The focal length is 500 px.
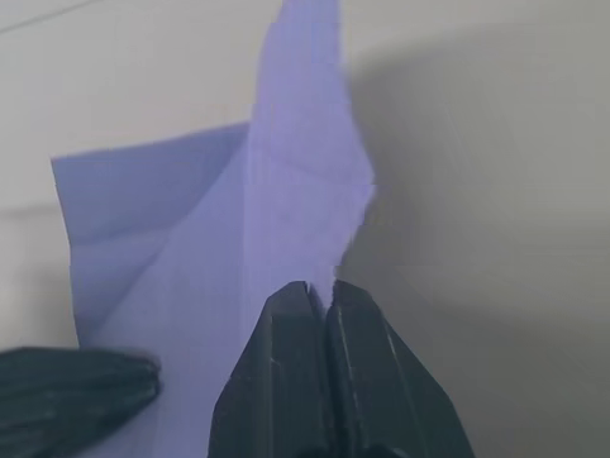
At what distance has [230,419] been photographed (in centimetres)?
6.1

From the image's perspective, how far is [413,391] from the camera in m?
0.07

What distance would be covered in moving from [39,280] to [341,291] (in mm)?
169

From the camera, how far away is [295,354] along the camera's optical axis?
69 mm

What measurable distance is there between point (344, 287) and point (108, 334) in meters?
0.12

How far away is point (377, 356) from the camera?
69mm

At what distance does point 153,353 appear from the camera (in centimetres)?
15.9

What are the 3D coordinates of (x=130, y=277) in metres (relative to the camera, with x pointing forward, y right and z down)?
(0.170, -0.061, 0.017)

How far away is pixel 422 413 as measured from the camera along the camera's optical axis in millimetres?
63

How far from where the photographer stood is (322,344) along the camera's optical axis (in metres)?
0.07

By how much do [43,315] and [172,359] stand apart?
0.07m

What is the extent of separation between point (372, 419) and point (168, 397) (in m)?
0.11

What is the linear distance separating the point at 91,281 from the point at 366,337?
0.13 metres

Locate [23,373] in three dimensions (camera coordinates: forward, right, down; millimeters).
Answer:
(143, -86, 44)

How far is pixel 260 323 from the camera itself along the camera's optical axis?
0.08 meters

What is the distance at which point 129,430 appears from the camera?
0.15 metres

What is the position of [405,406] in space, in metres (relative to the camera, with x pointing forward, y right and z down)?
(0.063, 0.013, 0.022)
